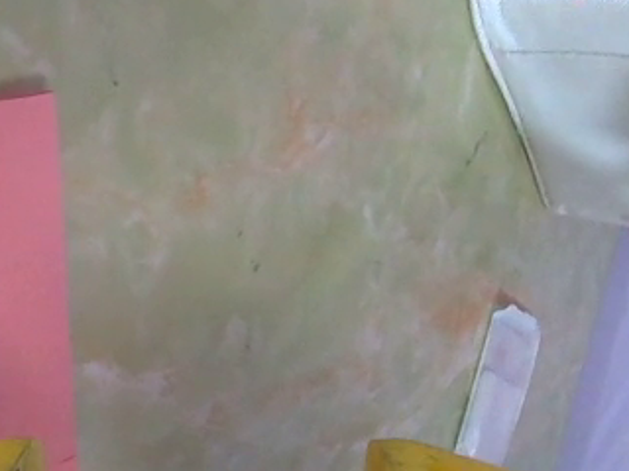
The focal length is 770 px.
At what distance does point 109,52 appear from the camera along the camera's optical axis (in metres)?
0.186

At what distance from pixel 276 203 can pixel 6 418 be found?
115mm

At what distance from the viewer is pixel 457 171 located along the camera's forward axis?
38.7cm

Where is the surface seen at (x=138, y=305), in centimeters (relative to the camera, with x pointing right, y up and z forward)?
(-5.0, -2.0, 21.5)

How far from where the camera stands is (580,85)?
1.235 feet

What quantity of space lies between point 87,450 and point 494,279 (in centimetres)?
30.7

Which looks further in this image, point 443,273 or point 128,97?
point 443,273

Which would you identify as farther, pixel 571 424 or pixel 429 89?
pixel 571 424

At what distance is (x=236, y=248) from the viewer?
0.249 meters

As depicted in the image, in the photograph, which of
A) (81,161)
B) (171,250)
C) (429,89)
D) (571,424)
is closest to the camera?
(81,161)

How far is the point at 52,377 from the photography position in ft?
0.634

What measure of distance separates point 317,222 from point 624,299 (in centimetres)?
53.9

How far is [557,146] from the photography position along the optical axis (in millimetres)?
436

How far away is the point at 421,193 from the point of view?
1.179 feet

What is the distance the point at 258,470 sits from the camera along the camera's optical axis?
0.951 ft

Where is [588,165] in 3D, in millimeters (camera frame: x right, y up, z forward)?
(146, 38, 442)

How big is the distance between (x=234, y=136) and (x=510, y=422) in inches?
14.33

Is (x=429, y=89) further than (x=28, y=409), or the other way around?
(x=429, y=89)

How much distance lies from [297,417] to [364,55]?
140 millimetres

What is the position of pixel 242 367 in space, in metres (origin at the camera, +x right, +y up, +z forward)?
(-0.025, -0.045, 0.267)

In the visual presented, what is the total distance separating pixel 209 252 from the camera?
23.7cm

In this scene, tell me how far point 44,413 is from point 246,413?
0.095m

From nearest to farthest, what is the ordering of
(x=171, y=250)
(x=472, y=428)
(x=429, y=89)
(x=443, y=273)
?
1. (x=171, y=250)
2. (x=429, y=89)
3. (x=443, y=273)
4. (x=472, y=428)
